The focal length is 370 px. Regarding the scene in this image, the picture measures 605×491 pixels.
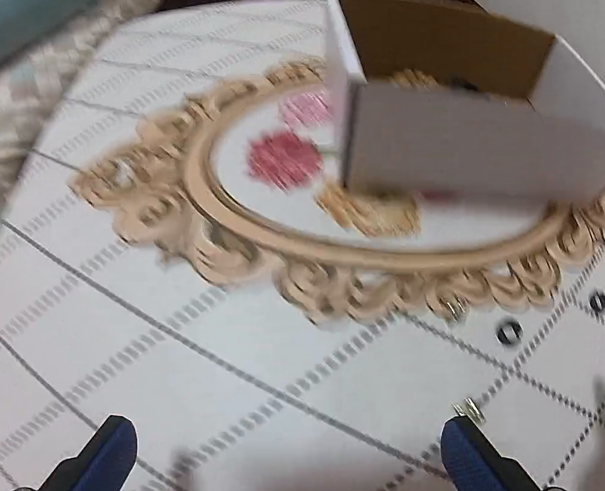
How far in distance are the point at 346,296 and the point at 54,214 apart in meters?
0.179

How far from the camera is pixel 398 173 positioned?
7.31 inches

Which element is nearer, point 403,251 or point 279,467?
point 279,467

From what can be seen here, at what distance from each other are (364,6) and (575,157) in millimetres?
156

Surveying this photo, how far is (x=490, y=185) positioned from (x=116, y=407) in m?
0.221

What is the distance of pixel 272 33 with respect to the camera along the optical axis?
29.5cm

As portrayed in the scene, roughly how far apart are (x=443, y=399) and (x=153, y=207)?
0.174m

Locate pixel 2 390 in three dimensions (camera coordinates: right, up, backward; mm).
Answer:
(-157, -68, -136)

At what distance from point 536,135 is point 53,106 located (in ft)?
1.295

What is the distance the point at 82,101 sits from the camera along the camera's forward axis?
25.4 centimetres

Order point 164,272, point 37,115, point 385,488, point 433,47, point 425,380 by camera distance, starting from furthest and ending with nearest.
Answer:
point 37,115
point 433,47
point 164,272
point 425,380
point 385,488

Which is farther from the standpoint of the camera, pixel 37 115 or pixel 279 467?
pixel 37 115

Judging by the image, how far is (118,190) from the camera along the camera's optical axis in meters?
0.200

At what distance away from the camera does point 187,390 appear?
142 mm

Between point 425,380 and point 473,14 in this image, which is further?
point 473,14

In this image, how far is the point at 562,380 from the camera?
0.143m

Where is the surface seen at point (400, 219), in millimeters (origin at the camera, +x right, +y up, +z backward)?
(50, 14, -188)

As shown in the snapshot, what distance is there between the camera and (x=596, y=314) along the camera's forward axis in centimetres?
16.2

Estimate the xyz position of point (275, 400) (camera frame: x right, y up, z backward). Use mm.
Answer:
(-11, -62, -141)

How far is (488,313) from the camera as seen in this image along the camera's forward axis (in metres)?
0.161

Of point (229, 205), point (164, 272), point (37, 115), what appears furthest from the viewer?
point (37, 115)

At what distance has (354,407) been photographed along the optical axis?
0.140 metres

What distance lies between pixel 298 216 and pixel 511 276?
115 mm
